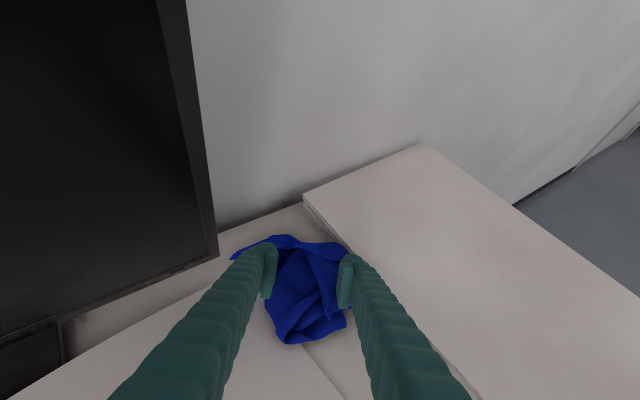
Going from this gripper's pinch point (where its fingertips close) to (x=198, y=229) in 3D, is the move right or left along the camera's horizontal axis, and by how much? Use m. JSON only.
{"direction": "left", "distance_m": 0.086}

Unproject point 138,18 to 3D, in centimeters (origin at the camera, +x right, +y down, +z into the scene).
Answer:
(-6.5, -6.5, 10.8)

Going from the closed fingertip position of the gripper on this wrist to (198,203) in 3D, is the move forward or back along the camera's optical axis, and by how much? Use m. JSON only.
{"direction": "back", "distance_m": 0.080}

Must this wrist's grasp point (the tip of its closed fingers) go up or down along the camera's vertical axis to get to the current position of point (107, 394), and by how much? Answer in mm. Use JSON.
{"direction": "down", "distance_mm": 80}

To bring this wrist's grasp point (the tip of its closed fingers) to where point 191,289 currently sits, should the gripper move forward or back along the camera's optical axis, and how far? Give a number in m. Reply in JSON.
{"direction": "forward", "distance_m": 0.032}

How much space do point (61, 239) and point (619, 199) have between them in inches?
98.59

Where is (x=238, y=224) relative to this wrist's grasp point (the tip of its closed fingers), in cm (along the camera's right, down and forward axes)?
(-10.0, -3.9, 11.7)

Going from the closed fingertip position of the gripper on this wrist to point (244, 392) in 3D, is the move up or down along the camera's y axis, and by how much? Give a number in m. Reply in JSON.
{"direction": "down", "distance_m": 0.093}

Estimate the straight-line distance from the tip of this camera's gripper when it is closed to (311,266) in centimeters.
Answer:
2.6

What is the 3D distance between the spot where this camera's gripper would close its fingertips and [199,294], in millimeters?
117

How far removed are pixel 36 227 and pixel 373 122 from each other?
370mm

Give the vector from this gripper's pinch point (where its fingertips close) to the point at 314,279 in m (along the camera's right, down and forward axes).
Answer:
(0.007, 0.013, 0.029)

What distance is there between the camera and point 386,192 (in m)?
0.433

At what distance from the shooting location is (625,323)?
0.337 metres

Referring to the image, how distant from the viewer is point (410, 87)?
41.6 cm

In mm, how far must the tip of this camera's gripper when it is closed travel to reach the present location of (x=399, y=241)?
140

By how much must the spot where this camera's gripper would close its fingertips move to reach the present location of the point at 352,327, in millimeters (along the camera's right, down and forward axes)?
(47, 64, 26)

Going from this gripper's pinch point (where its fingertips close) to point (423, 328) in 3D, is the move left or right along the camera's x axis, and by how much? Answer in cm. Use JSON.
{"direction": "right", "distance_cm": 11.8}

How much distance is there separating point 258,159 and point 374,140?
0.631 feet

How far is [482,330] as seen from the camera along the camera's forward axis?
0.310 meters
